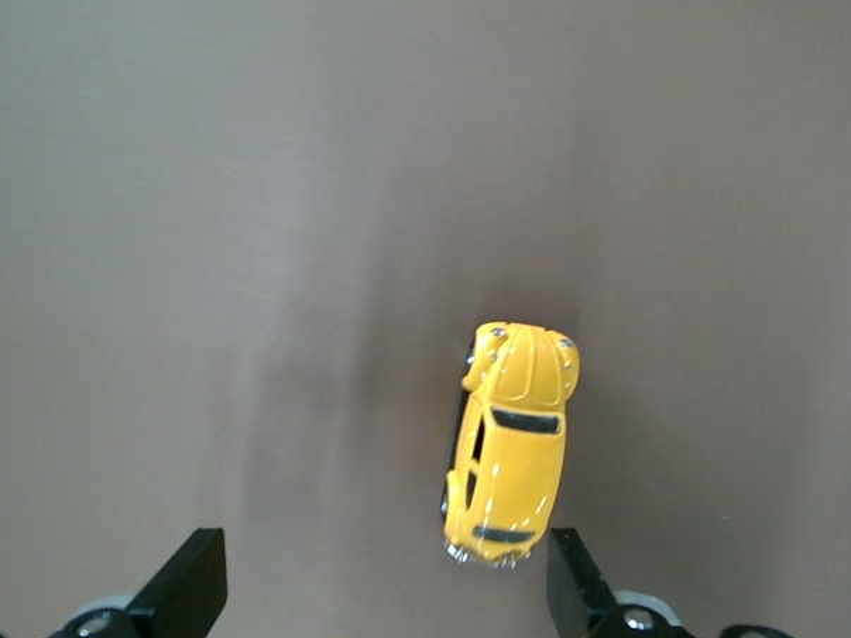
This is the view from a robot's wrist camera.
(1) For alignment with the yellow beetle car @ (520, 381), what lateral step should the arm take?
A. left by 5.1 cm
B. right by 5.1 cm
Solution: B
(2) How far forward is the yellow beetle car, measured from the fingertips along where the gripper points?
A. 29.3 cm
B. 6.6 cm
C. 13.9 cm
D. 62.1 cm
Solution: B
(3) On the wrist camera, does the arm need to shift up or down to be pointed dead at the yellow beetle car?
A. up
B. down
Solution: A
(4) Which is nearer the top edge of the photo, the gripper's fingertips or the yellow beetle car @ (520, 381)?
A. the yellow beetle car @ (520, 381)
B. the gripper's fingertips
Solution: A
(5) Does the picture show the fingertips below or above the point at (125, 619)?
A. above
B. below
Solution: A
